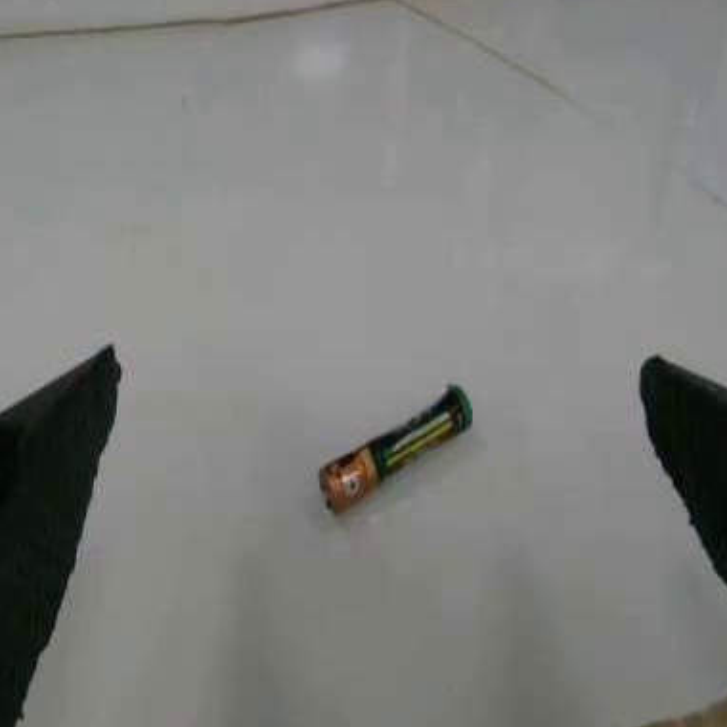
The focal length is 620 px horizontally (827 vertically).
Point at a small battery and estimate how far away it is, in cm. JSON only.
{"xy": [395, 448], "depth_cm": 15.1}
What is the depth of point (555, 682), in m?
0.127
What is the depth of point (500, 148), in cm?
22.7
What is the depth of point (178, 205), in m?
0.225
